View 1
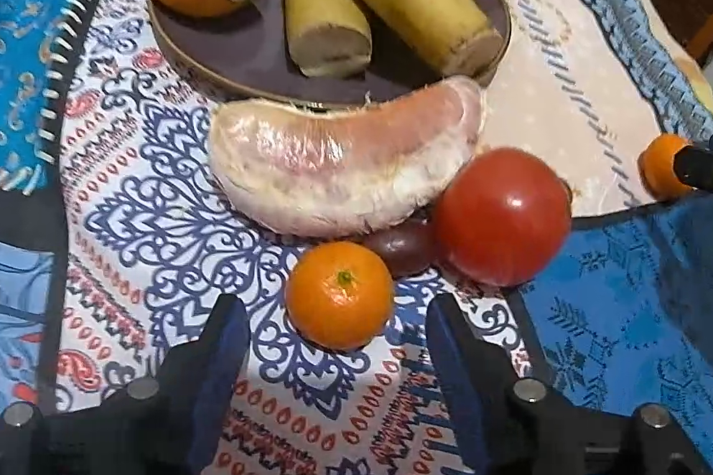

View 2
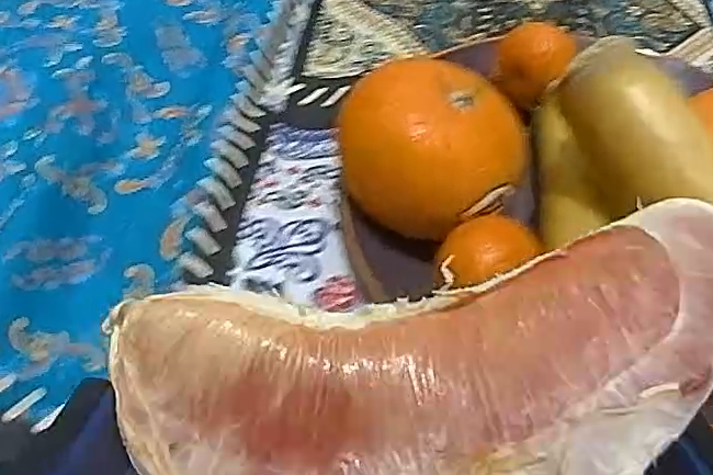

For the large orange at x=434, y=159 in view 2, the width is 59 millimetres.
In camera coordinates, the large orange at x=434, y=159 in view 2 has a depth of 198 millimetres.
